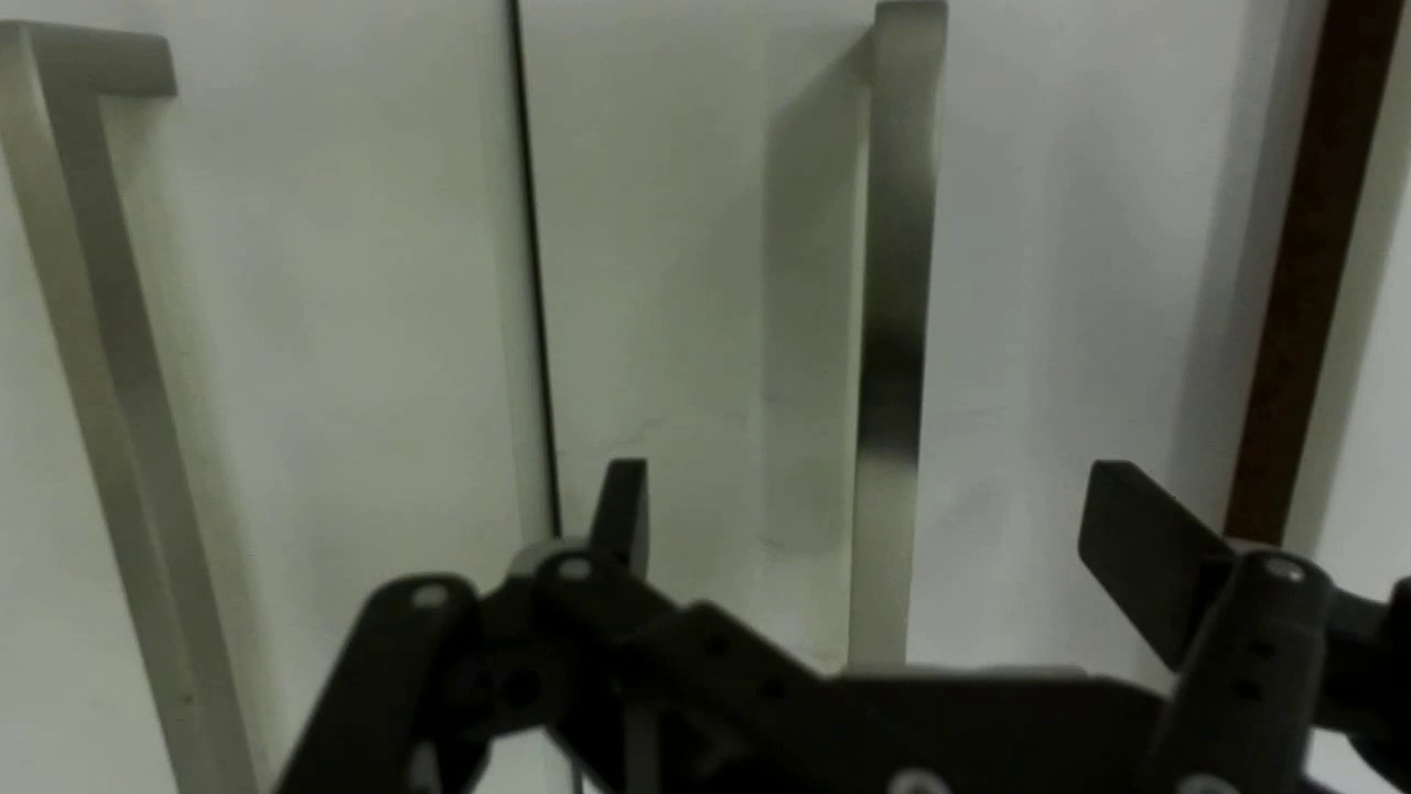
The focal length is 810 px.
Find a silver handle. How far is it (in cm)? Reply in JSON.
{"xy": [889, 257], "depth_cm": 14.8}
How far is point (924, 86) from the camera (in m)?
0.136
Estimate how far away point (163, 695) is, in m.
0.196
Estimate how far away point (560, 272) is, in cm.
18.6
